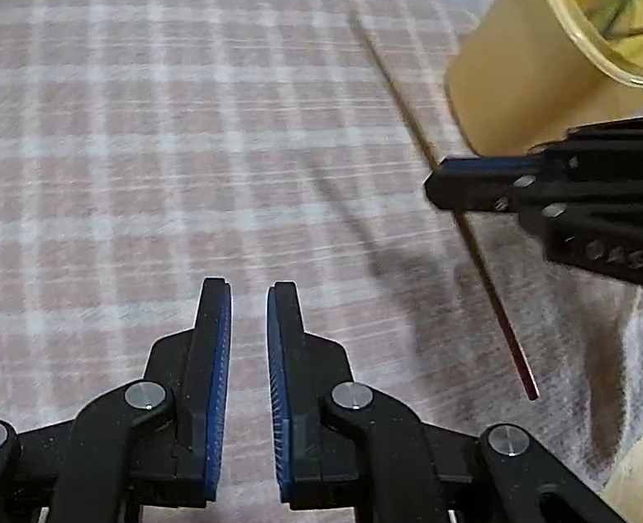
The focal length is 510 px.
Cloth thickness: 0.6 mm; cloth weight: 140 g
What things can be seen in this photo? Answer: A thin stick, black gripper jaws, a yellowish container and a checked cloth are in view.
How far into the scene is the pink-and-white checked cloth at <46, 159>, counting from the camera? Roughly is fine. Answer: 241 mm.
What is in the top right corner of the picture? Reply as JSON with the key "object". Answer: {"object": "yellowish container"}
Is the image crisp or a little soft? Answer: A little soft
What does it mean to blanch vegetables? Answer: Boil briefly, then cool quickly
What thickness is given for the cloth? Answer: 0.6 mm
